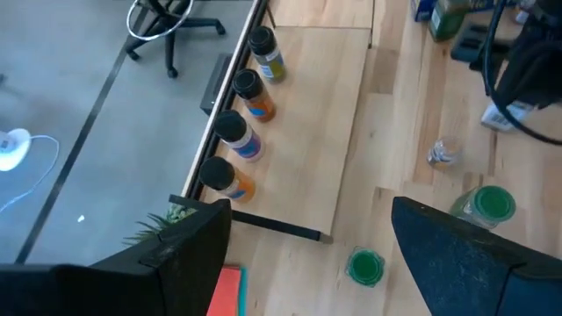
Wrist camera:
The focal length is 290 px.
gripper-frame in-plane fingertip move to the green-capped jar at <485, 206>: Right by 23.4 centimetres and down by 11.4 centimetres.
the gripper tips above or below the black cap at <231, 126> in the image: Below.
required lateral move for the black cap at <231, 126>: Left.
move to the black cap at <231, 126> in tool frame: Left by 8.5 centimetres, down by 3.9 centimetres and forward by 30.3 centimetres.
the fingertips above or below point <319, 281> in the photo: Above.
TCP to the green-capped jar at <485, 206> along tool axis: 20.6 centimetres.
